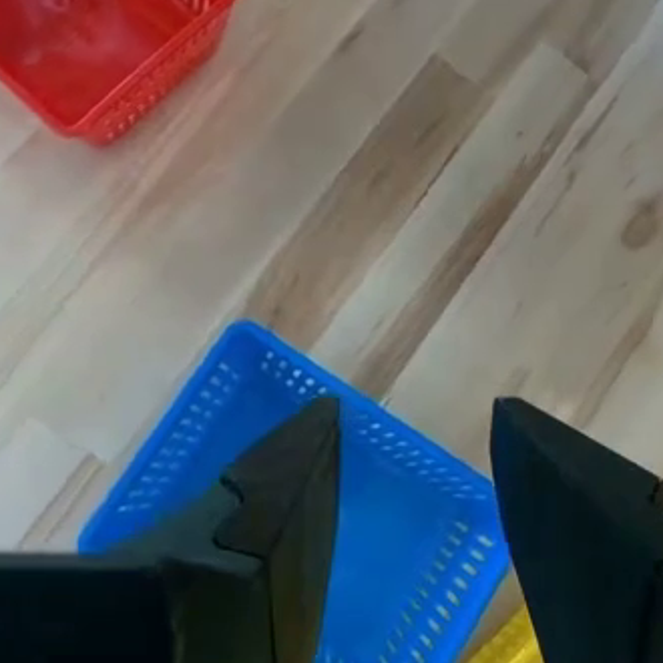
The in-plane displacement between the gripper axis and the red basket at pixel (89, 25) amounts to 0.158 m left and 0.083 m up.
Along the camera's viewing axis, the red basket at pixel (89, 25) is 0.339 m out.
The approach-axis offset between the TCP and the blue basket at pixel (418, 561) is 0.170 m.
In the end effector frame, the vertical misalignment between the approach axis and the blue basket at pixel (418, 561) is 0.174 m down.
